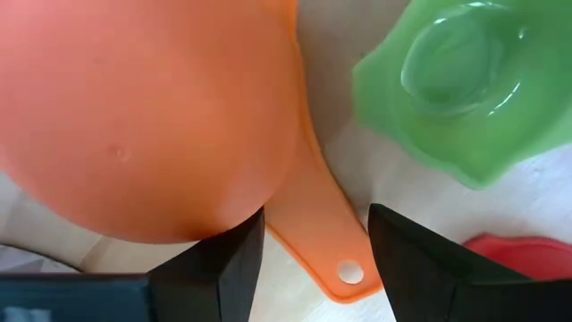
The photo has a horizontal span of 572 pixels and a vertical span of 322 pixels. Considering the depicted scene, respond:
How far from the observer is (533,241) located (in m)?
0.116

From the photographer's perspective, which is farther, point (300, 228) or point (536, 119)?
point (300, 228)

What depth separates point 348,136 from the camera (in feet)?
0.327

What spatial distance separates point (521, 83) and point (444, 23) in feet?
0.096

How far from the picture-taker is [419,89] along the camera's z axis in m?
0.081

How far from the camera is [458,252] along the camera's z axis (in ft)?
0.222

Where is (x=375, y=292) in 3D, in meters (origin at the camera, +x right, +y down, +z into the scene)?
(0.038, 0.056, 0.127)

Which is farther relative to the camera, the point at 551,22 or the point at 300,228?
the point at 300,228

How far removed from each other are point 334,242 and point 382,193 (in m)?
0.028

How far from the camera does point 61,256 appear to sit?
0.122 metres

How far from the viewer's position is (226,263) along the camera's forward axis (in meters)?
0.063

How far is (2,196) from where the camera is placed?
11.0cm

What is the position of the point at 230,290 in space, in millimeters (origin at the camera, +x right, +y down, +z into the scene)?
(-13, 29, 66)

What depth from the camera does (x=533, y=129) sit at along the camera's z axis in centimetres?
7.9

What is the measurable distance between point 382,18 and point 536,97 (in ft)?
0.156

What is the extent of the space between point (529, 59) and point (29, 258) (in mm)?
185

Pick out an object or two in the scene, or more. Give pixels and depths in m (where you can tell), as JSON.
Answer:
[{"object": "orange cup", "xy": [142, 106]}, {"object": "green cup", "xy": [465, 80], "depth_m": 0.083}]
